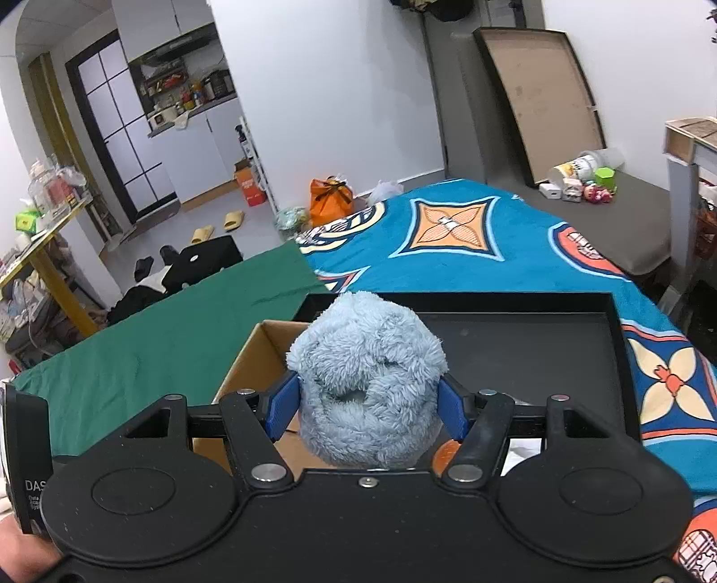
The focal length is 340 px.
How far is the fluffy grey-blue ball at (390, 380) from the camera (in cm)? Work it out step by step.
Physical size ≈ 5.3 cm
Opposite edges: (302, 380), (438, 380)
Apparent size = 438 - 302 = 136 px
Distance from the camera = focal length · physical size / apparent size = 340 · 5.3 / 136 = 13.2 cm
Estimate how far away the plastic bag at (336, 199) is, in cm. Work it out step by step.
Physical size ≈ 18.4 cm
Opposite edges: (310, 203), (353, 197)
Apparent size = √((353 - 310)² + (203 - 197)²) = 43 px
Distance from the camera = focal length · physical size / apparent size = 340 · 18.4 / 43 = 145.5 cm
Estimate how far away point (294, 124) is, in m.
1.263
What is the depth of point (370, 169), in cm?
148.2
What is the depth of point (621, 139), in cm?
61.4
